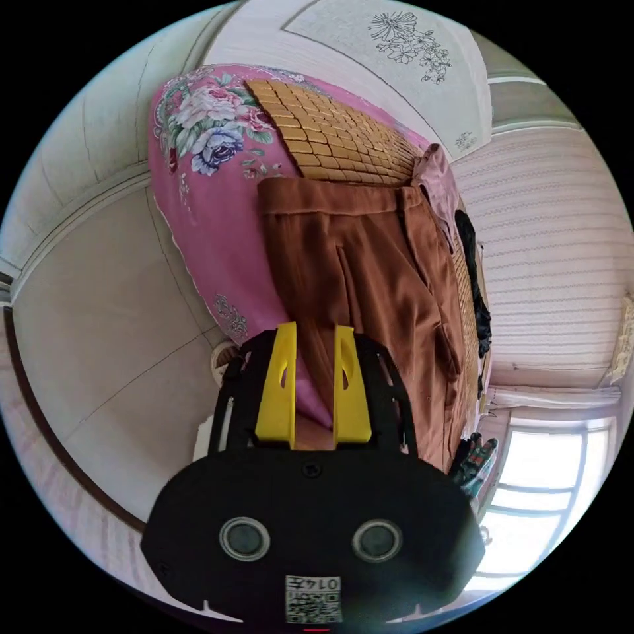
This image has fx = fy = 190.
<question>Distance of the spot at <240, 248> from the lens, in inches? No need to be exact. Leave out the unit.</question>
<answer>6</answer>
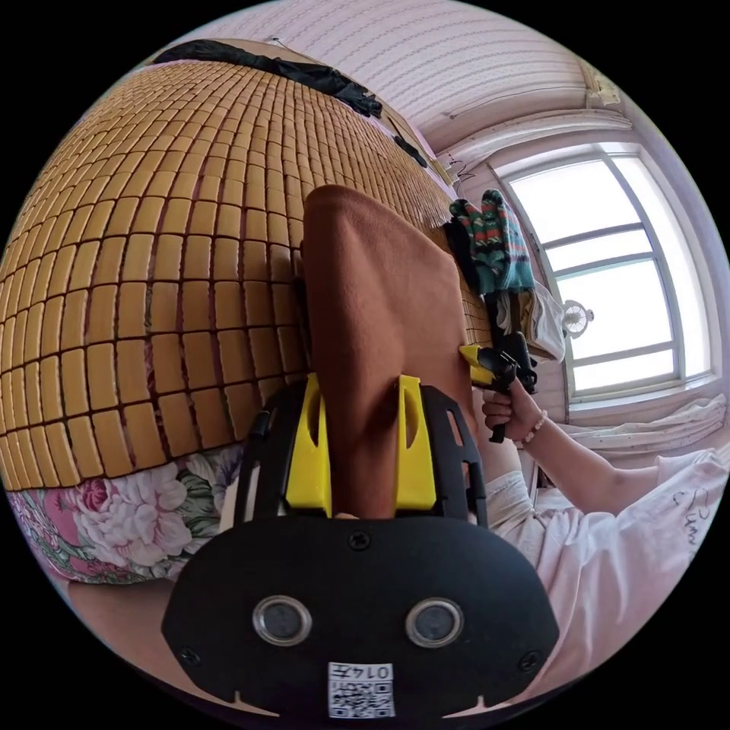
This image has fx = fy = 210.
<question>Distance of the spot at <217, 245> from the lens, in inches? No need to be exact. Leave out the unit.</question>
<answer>5</answer>
